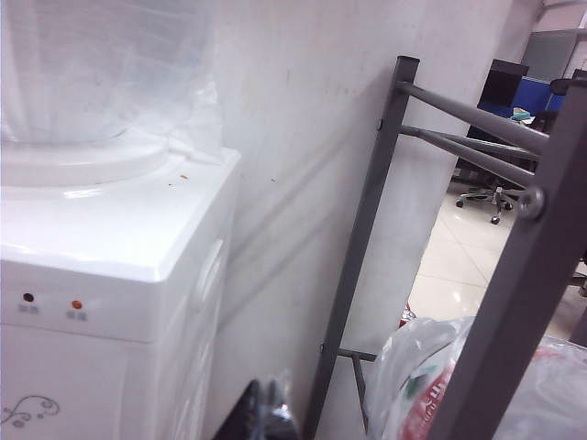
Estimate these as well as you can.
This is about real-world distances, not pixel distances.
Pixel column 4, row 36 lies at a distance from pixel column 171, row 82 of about 9.4 cm.
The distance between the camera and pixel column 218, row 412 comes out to 64.2 cm.
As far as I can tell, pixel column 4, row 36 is 21.9 cm from the camera.
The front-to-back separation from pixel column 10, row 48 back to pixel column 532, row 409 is 6.2 cm.
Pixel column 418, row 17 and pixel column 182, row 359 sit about 39.4 cm from each other.
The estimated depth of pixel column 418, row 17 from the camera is 42.9 cm.
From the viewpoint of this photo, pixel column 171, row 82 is 28.2 cm away.
